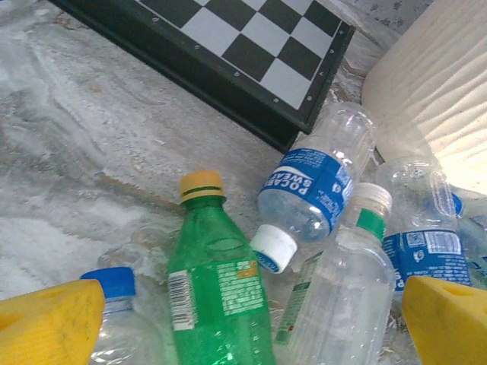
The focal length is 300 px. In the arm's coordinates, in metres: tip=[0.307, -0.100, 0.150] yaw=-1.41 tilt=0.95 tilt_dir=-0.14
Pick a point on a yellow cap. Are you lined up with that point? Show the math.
Yellow cap: pixel (202, 183)
Where the gripper would land, going straight down: (193, 306)
Error right in the image ≈ 0.001 m
Error up in the image ≈ 0.077 m
Image right, in the arm's axes = (cos(yaw), sin(yaw)) = (cos(-1.41), sin(-1.41)) = (0.160, -0.987)
Image up, in the arm's axes = (-sin(yaw), cos(yaw)) = (0.987, 0.160)
Move = error right × image right + error up × image up = 0.001 × (0.160, -0.987) + 0.077 × (0.987, 0.160) = (0.076, 0.011) m
Target = tip + move = (0.307, -0.100) + (0.076, 0.011) = (0.383, -0.089) m
Length of the move = √(0.076² + 0.011²) = 0.077 m
Lined up (within 0.02 m)? 0.077 ≥ 0.02, so no
